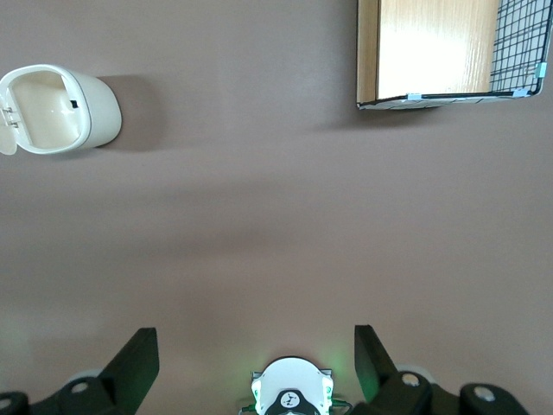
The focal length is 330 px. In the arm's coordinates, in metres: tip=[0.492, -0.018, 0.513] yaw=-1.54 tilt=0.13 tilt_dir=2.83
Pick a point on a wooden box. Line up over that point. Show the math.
Wooden box: at (437, 50)
Where the gripper would land: (287, 169)
Error right in the picture ~ 0.209 m
Error up in the picture ~ 0.180 m
Picture right, in the arm's axes = (cos(yaw), sin(yaw)) = (cos(-1.54), sin(-1.54)) = (0.031, -1.000)
Picture up, in the arm's axes = (-sin(yaw), cos(yaw)) = (1.000, 0.031)
Move = error right * picture right + error up * picture up = 0.209 * (0.031, -1.000) + 0.180 * (1.000, 0.031) = (0.186, -0.203) m
Goal = tip + move = (0.492, -0.018) + (0.186, -0.203) = (0.678, -0.221) m
Distance to move = sqrt(0.186**2 + (-0.203)**2) = 0.275 m
Lined up before the move (within 0.02 m)? 0.275 >= 0.02, so no
